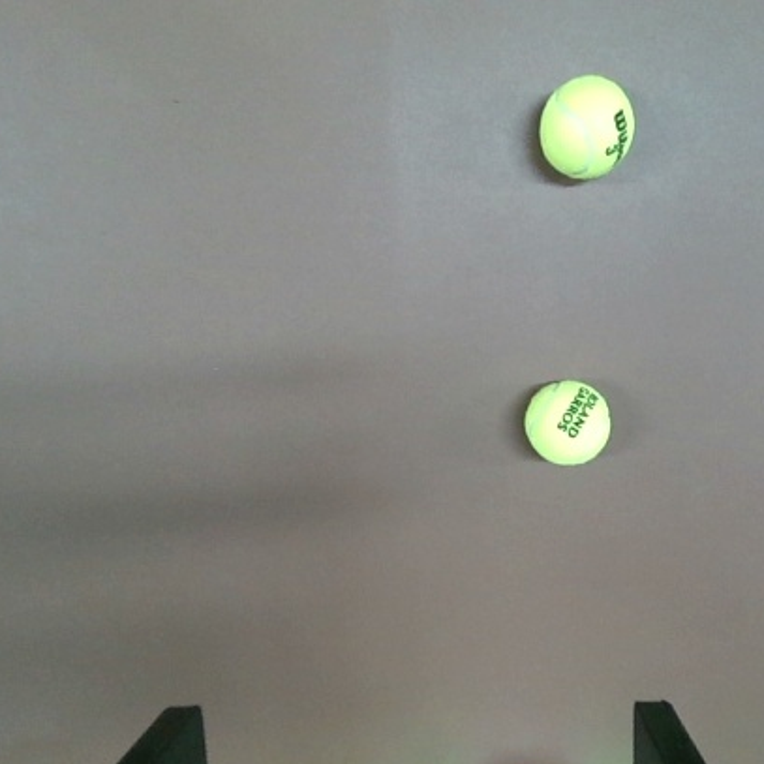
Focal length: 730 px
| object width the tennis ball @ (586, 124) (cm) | 6.4 |
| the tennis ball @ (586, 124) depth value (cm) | 50.0 |
